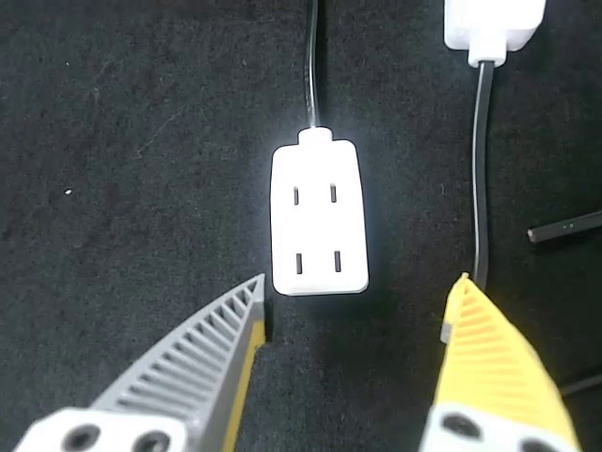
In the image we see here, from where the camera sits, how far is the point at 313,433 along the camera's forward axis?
141 mm

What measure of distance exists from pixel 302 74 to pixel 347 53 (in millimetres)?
18

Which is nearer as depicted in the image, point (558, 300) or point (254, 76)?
point (558, 300)

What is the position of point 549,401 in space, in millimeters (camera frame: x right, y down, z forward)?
(47, 33, 77)

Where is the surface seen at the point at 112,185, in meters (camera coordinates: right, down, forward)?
(-0.068, -0.014, 0.163)

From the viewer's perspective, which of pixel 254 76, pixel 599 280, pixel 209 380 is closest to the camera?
pixel 209 380

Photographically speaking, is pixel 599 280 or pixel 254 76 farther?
pixel 254 76

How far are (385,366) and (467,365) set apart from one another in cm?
5.6

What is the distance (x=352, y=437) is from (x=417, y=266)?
0.195ft

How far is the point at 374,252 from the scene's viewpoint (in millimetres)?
147

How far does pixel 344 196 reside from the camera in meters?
0.13

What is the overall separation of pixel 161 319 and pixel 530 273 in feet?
0.41

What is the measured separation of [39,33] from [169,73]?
0.203ft

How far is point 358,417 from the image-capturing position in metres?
0.14

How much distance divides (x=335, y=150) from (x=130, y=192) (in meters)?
0.08

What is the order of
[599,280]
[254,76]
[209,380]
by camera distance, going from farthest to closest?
[254,76], [599,280], [209,380]

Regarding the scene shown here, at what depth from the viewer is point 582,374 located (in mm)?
133

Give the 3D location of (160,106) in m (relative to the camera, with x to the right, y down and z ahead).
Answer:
(-0.050, -0.044, 0.165)

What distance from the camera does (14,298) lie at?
0.16 m

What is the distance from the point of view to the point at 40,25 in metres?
0.18

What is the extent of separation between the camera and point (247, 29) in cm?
16.4

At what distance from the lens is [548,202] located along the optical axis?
5.58 inches
